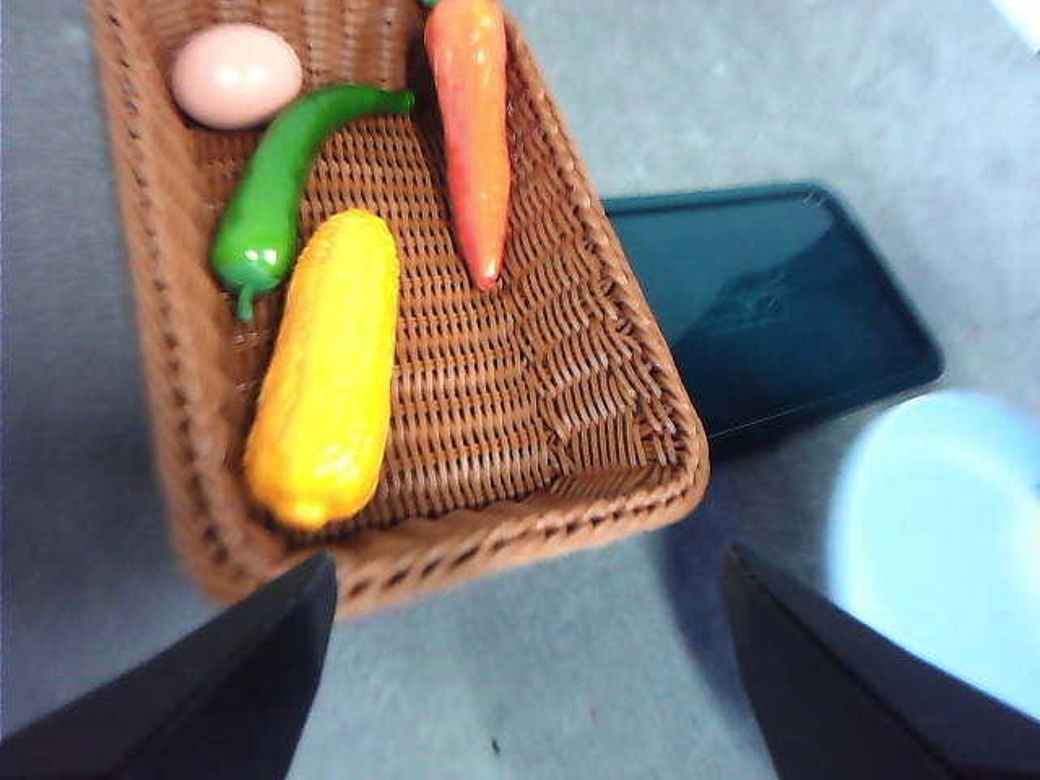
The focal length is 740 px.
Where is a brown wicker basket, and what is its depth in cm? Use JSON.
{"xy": [546, 515], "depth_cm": 25.7}
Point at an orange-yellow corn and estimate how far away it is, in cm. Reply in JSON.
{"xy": [325, 364], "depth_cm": 26.1}
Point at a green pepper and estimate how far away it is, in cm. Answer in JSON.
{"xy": [277, 187], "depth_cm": 30.7}
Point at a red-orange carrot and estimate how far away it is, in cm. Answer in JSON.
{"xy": [470, 129], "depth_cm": 35.2}
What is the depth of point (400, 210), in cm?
36.6
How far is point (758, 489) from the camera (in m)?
0.383
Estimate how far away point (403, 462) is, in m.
0.303
